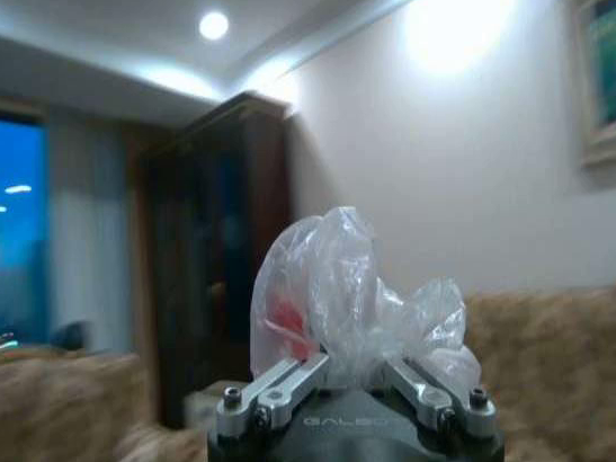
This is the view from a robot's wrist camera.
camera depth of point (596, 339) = 1.37 metres.
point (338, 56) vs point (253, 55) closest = Point (338, 56).
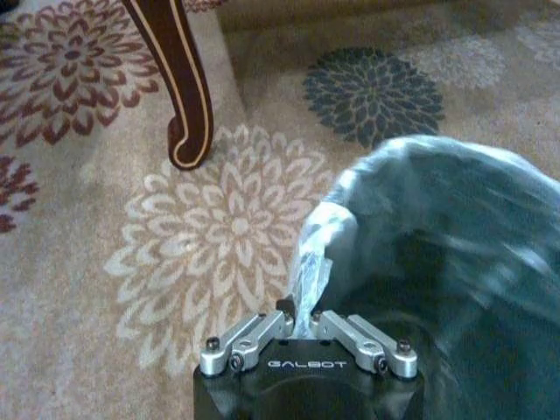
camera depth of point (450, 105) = 0.70 metres.
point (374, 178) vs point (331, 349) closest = Point (331, 349).
